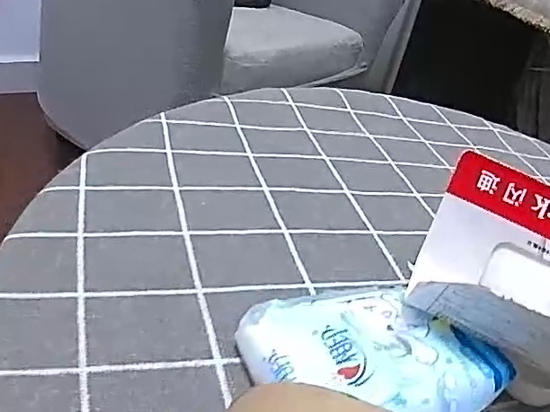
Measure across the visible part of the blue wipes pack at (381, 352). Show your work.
Actual span ≈ 8.3 cm
Edge pixels: (248, 309), (505, 392)
Apparent span = √((505 - 248)² + (392 - 309)²) = 270 px
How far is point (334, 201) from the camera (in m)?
0.25
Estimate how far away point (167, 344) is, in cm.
16.4
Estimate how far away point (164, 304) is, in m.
0.18
